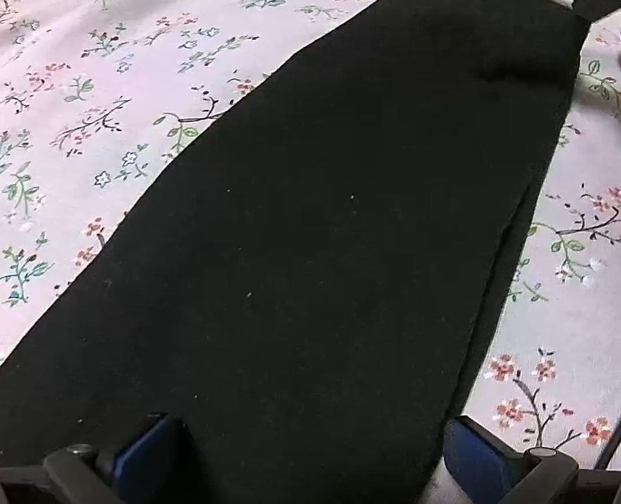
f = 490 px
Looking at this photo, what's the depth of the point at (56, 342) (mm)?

About 177mm.

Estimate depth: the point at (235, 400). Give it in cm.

It's about 15.4cm away.

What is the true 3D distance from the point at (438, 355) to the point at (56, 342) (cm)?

Best guess: 14.6cm.

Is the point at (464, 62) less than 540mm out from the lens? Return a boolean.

true

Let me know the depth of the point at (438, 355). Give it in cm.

The depth is 15.7cm.

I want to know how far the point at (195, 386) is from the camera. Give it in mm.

Maybe 158mm.

